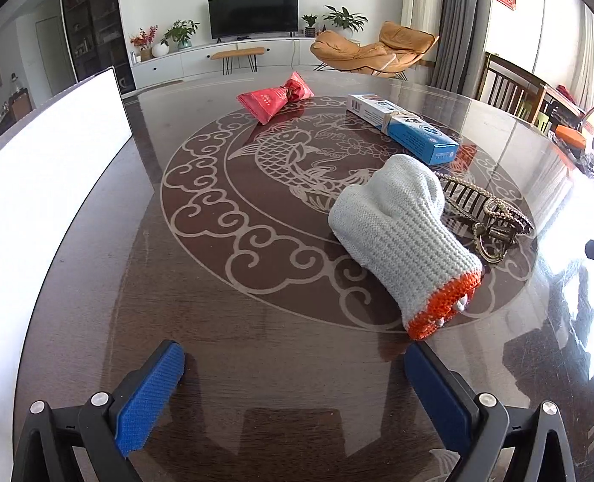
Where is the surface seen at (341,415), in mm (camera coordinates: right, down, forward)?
(19, 72, 91)

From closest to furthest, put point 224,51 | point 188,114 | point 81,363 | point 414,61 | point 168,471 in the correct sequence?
point 168,471
point 81,363
point 188,114
point 414,61
point 224,51

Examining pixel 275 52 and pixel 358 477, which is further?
pixel 275 52

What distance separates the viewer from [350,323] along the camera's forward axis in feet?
0.392

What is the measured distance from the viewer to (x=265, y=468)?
0.245ft

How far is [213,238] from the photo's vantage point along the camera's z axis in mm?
154

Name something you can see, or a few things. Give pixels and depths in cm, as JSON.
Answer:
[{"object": "counter", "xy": [257, 356], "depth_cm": 10.8}]

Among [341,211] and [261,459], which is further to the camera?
[341,211]

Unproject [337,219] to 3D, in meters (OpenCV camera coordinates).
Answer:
(0.021, -0.012, 0.138)

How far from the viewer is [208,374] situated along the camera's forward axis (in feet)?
0.332

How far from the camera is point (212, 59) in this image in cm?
211.8

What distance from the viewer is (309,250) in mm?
148

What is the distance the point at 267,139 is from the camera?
23.6 centimetres

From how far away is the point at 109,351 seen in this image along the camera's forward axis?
103 millimetres

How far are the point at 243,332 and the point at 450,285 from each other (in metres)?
0.093

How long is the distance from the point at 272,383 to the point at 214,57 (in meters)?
2.721

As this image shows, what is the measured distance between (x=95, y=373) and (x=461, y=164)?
0.344 metres

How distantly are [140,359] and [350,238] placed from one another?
124mm
